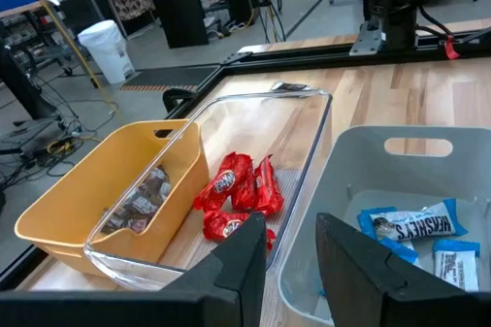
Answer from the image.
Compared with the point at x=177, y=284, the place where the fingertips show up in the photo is higher.
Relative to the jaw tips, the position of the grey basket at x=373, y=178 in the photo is higher.
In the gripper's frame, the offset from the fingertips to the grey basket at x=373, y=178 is 0.104 metres to the right, 0.064 metres down and 0.210 metres forward.
